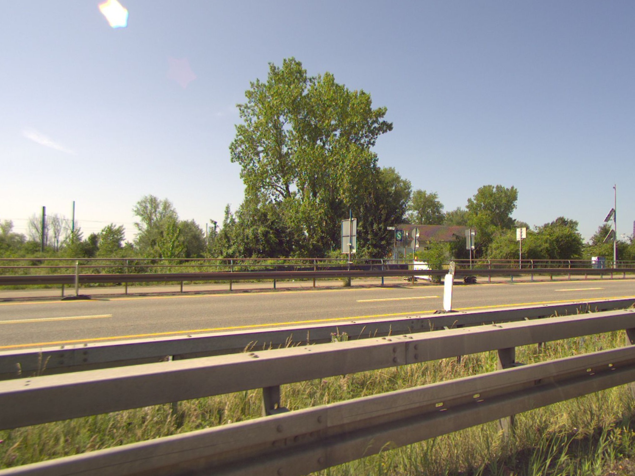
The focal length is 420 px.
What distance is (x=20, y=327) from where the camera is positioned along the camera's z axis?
30.7ft

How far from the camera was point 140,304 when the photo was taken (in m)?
12.8

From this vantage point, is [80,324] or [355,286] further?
[355,286]

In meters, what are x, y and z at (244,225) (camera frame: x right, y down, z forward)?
(-4.91, -0.84, 28.45)

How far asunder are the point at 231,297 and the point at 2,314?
6236 millimetres

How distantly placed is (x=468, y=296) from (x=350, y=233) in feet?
21.8

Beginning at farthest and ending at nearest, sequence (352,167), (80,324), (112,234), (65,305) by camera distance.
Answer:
(112,234), (352,167), (65,305), (80,324)

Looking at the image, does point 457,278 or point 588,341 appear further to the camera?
point 457,278

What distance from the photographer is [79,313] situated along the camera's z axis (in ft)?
36.4

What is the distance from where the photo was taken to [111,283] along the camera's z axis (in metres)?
18.2

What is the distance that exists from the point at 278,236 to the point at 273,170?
52.3ft

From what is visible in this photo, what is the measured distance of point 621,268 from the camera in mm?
37717

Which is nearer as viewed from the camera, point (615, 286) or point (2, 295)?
point (2, 295)

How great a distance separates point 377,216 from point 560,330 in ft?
84.9

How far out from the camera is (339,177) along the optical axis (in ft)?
102

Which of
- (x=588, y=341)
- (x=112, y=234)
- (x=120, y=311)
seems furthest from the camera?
(x=112, y=234)

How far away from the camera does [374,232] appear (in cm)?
2886

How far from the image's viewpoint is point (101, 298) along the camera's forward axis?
13.9m

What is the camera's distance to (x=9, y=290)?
1508cm

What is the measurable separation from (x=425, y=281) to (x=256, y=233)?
11.0 metres

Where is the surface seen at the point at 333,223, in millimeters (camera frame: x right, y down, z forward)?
(1163, -1037, 30603)

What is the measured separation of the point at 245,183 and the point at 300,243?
942 cm

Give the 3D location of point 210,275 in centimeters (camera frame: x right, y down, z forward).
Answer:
(-434, 148, 1707)
